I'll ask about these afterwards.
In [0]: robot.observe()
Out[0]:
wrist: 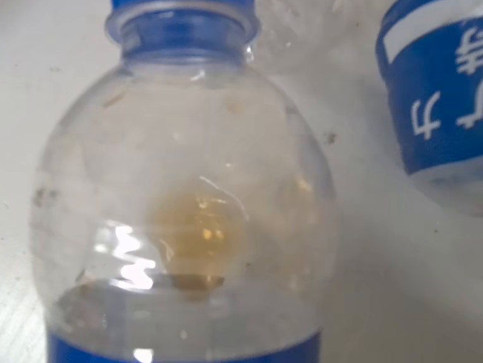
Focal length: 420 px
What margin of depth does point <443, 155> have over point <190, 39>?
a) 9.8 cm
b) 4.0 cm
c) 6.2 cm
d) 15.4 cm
b) 4.0 cm
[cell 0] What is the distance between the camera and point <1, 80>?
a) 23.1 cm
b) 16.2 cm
b) 16.2 cm
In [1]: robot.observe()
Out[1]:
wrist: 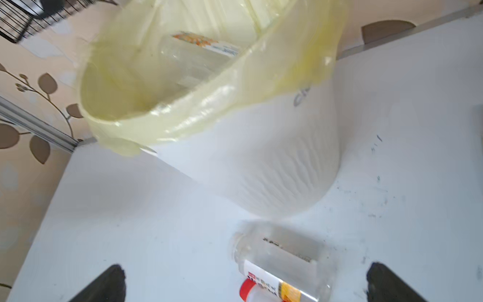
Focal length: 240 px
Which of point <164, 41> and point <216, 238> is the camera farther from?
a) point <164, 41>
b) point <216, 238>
b) point <216, 238>
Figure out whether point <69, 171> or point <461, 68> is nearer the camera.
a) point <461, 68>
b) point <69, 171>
a) point <461, 68>
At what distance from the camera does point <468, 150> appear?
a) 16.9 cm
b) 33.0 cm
b) 33.0 cm
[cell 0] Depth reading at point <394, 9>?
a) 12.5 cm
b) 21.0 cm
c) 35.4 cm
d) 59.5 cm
a) 12.5 cm
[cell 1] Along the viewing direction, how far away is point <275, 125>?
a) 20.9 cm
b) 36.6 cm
a) 20.9 cm
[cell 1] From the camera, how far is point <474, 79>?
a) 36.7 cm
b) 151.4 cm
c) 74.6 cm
a) 36.7 cm
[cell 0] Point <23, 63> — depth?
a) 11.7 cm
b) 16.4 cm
b) 16.4 cm
